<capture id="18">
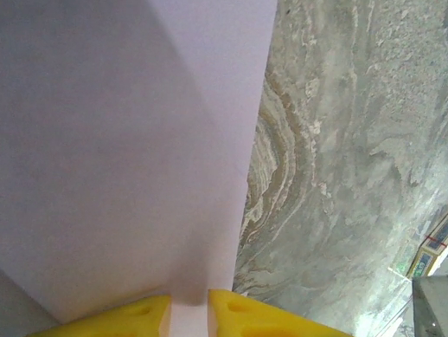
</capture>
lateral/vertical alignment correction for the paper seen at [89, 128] left: 1.6 centimeters, then up: 5.5 centimeters
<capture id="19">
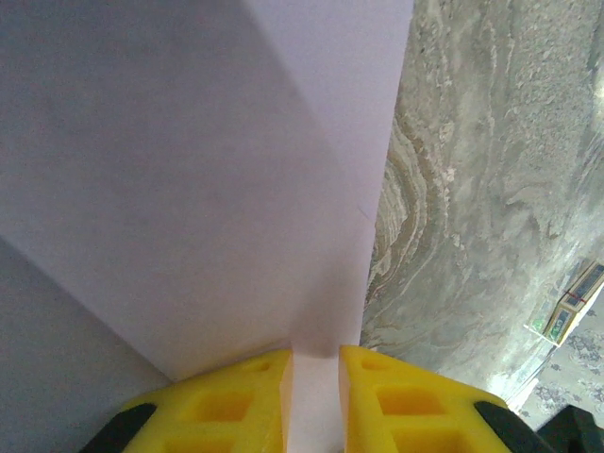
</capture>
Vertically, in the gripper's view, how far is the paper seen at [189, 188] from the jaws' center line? up: 5.3 centimeters
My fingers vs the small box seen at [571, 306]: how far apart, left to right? right: 26.5 centimeters
